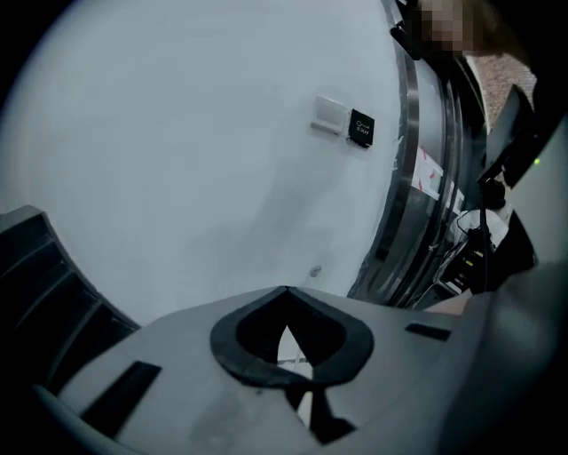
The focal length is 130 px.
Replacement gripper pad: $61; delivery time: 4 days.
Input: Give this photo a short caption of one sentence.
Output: A wide-angle gripper view of two small square items side by side on a pale surface.
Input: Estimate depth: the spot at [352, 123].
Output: Roughly 11.1 inches from the viewpoint.
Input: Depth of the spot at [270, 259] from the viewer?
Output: I'd say 15.5 inches.
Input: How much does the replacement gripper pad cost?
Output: The replacement gripper pad costs $61.
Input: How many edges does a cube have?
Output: A cube has 12 edges.
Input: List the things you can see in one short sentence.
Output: I can see a pale work surface, a small black item with writing, a whitish square item beside it, parts of a gripper, and some dark equipment and cables.
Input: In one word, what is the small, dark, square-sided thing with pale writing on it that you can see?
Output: Box
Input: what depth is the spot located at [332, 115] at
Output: Roughly 10.7 inches from the viewpoint.
